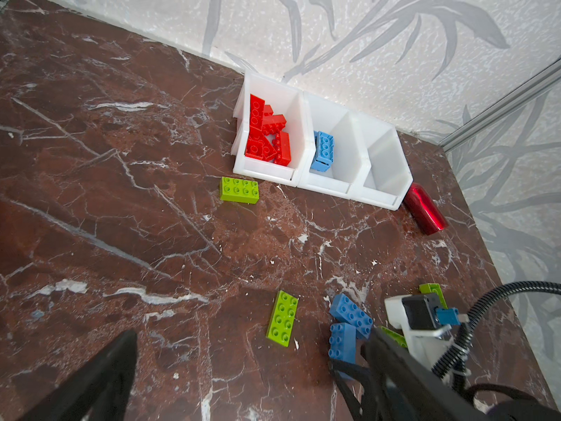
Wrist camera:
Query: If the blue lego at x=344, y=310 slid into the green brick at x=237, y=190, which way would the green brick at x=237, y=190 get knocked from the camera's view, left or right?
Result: left
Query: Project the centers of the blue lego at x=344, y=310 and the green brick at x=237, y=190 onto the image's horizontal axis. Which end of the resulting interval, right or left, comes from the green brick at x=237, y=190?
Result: left
